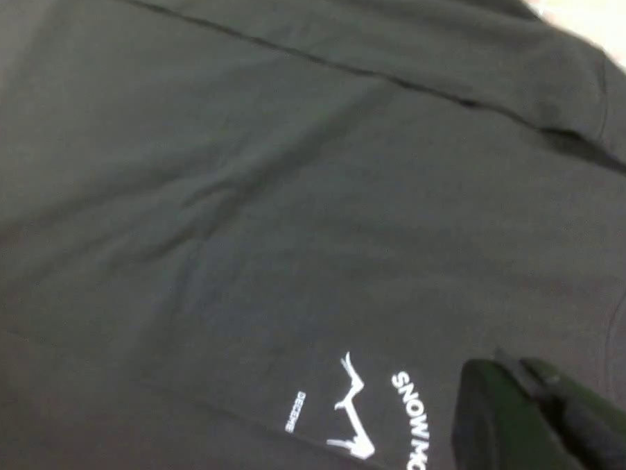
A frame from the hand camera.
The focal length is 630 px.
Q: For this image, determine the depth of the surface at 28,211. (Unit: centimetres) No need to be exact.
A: 42 cm
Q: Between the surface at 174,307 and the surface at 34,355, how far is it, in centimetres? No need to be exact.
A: 9 cm
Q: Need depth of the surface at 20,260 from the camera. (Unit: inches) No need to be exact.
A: 16 in
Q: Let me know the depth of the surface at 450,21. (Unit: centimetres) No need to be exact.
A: 49 cm
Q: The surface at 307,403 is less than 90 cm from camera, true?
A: yes
